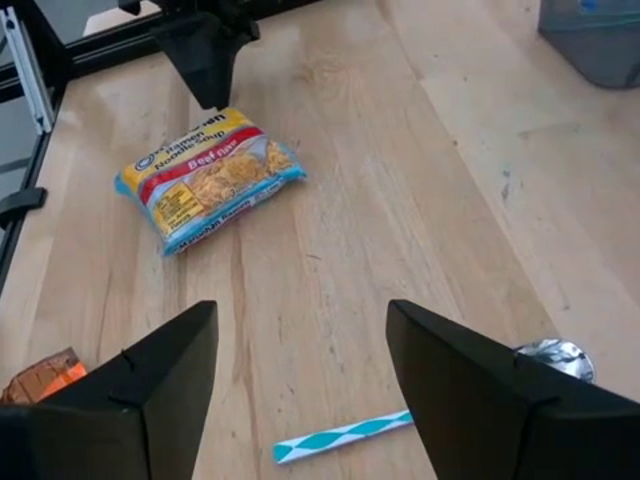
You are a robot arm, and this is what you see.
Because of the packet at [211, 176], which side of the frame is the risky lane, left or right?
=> left
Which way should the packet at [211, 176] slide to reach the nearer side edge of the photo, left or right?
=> left
